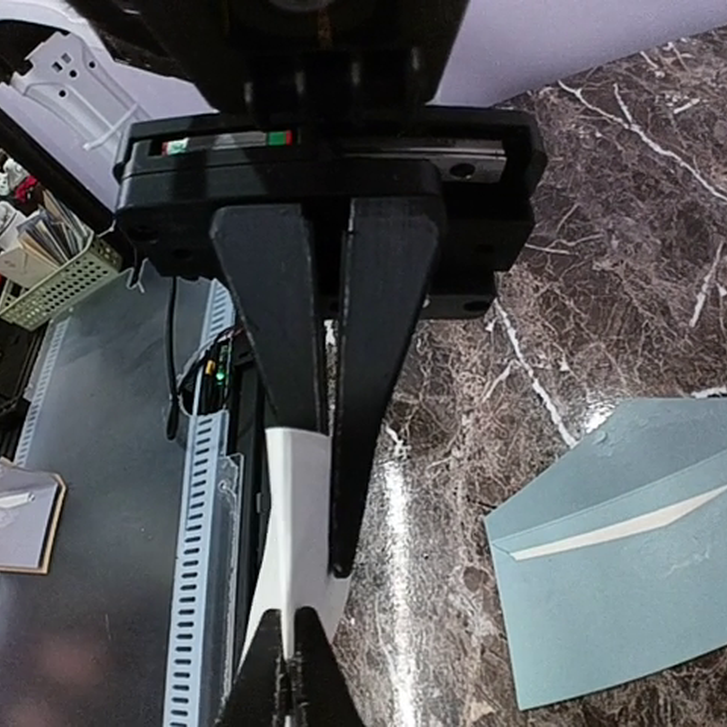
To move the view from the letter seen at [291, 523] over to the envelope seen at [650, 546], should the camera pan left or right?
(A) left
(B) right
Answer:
B
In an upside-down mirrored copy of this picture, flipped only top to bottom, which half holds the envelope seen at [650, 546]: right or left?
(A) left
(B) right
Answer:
B
